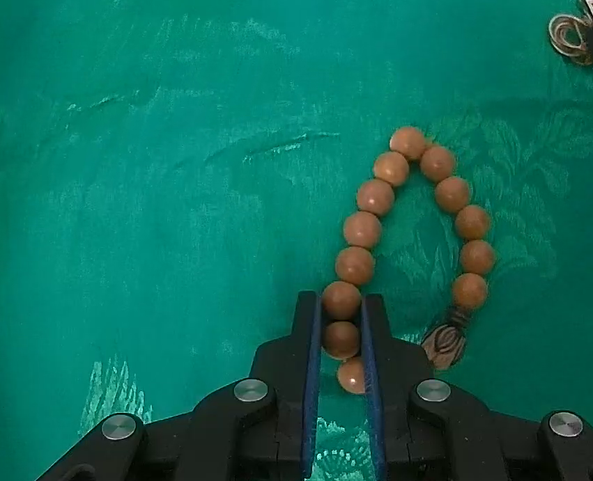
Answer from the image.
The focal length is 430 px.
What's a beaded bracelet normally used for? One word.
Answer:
Jewelry
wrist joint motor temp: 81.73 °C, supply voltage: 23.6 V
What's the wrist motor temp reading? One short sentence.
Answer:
The wrist joint motor temp is 81.73 °C.
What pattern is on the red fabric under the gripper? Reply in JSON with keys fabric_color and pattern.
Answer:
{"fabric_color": "green, not red", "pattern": "leafy floral"}
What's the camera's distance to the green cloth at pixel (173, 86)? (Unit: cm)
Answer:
13.7 cm.
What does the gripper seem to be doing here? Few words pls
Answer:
Grasping a beaded string
